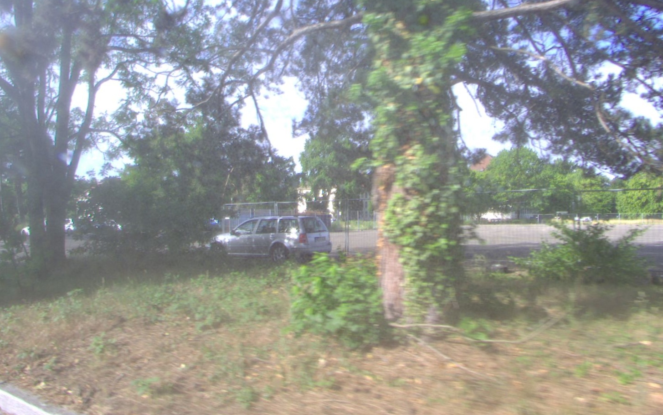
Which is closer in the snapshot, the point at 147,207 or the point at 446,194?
the point at 446,194

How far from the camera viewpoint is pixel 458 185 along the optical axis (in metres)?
3.84

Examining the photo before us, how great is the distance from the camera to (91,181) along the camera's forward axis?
9.94 m

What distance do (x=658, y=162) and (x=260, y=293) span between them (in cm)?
808

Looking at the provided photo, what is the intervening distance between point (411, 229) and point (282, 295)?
9.74ft

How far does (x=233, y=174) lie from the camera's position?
12134mm

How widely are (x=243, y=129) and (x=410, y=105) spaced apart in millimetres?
7531

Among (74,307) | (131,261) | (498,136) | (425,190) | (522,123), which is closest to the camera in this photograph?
(425,190)

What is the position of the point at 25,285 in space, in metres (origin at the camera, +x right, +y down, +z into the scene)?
(-5.47, 1.35, 8.12)

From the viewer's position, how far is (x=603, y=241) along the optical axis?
28.9ft

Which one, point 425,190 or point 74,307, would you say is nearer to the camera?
point 425,190

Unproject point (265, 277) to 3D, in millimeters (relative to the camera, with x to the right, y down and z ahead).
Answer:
(-1215, 1249, 8260)

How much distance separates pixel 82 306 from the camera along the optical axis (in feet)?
19.2

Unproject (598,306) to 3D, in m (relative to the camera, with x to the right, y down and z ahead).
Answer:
(3.40, 1.21, 5.58)

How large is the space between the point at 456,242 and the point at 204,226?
10128 mm

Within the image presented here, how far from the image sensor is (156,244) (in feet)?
36.1

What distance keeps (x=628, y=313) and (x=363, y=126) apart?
411 inches

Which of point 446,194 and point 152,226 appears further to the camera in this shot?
point 152,226

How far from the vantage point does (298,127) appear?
42.2 ft

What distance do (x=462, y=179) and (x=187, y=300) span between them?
412cm

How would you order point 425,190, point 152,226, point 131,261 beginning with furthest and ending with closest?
point 131,261 > point 152,226 > point 425,190

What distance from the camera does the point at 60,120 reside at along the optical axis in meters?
11.1

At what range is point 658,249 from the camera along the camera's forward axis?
1800 cm
